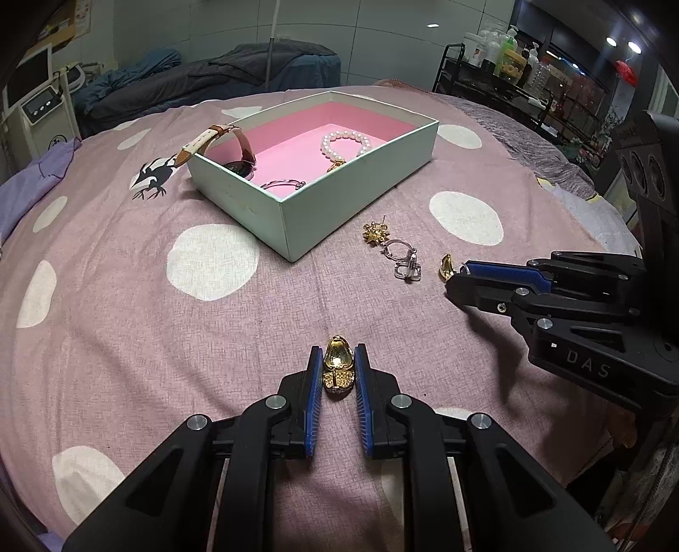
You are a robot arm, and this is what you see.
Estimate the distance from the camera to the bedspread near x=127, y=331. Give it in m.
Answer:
About 0.116 m.
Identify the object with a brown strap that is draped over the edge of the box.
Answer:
It is a wristwatch.
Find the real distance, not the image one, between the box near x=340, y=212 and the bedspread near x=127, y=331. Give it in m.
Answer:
About 0.158 m.
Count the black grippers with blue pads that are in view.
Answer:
Two grippers
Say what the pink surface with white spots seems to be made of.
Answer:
Woven fabric
